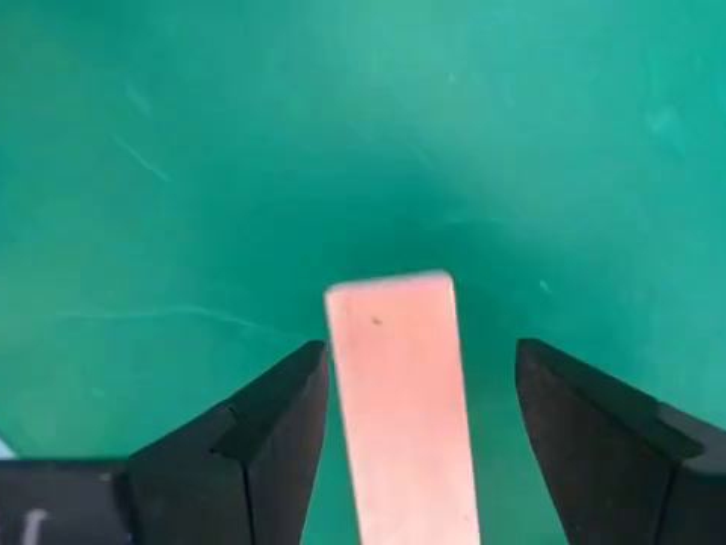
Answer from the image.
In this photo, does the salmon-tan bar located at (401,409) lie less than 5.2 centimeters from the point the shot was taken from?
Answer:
nope
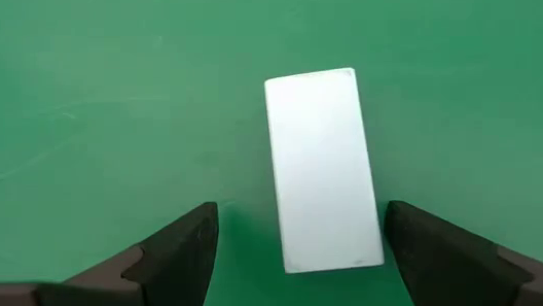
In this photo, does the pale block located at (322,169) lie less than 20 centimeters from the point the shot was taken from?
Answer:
yep
